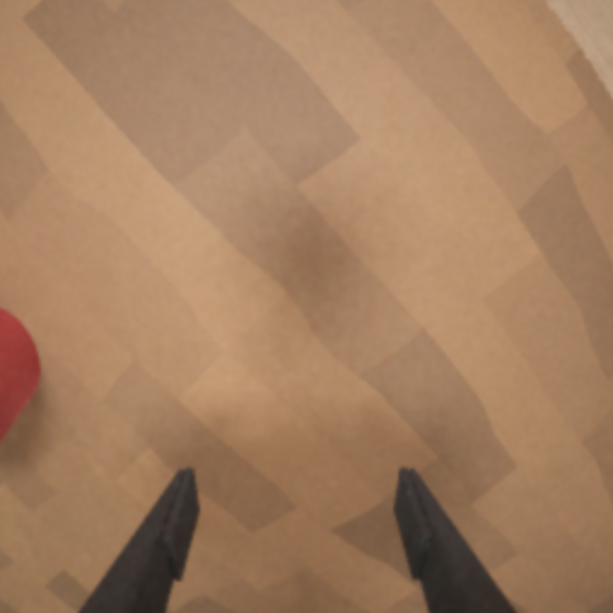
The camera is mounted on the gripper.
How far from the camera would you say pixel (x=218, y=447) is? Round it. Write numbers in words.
eight inches
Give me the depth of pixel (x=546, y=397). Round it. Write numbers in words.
eight inches
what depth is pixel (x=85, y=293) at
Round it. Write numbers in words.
seven inches
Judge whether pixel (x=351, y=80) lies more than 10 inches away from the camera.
no
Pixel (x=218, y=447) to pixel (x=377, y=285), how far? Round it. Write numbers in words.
four inches
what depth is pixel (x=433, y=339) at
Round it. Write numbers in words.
eight inches
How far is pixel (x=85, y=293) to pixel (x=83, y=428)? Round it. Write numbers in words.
three inches
